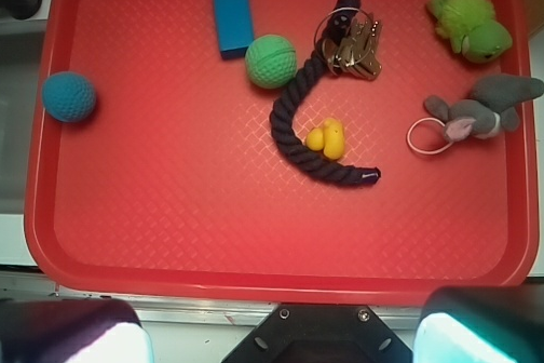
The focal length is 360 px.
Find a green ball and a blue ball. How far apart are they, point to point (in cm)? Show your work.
Green ball: at (270, 62), depth ~ 27.8 cm
Blue ball: at (69, 97), depth ~ 27.9 cm
Difference across the image ~ 16.4 cm
Depth difference = 27.9 - 27.8 = 0.1 cm
Distance = sqrt(difference across the image**2 + depth difference**2) = sqrt(16.4**2 + 0.1**2) = 16.4 cm
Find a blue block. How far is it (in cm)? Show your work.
Position in the image: (232, 19)
Edge pixels: (215, 23), (251, 19)
Apparent size = sqrt((251 - 215)**2 + (23 - 19)**2) = 36 px
Actual size ~ 3.1 cm
Depth = focal length * actual size / apparent size = 360 * 3.1 / 36 = 31.0 cm
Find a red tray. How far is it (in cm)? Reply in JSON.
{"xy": [266, 242], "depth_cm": 29.1}
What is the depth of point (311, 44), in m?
0.30
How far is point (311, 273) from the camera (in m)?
0.29
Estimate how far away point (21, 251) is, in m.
0.31
